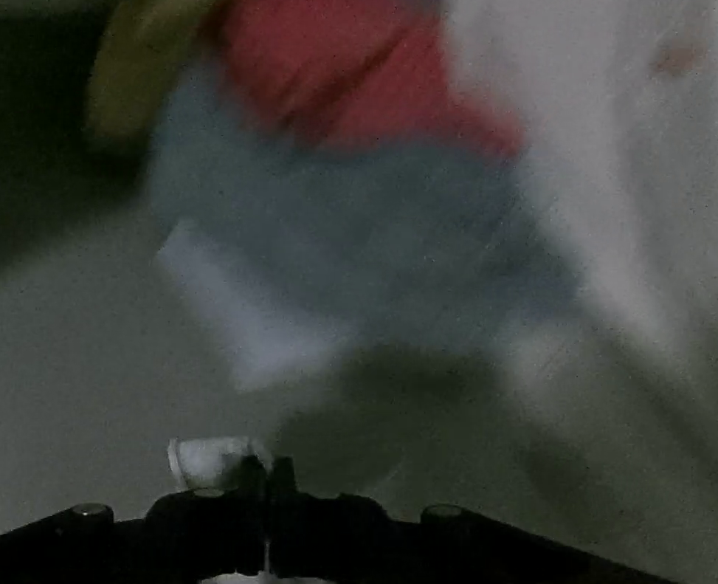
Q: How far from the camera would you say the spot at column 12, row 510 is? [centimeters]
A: 20.3cm
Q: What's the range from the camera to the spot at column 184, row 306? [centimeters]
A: 35.4cm
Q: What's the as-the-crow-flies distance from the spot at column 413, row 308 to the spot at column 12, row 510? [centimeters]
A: 28.0cm
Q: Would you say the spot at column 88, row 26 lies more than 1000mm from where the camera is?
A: nope
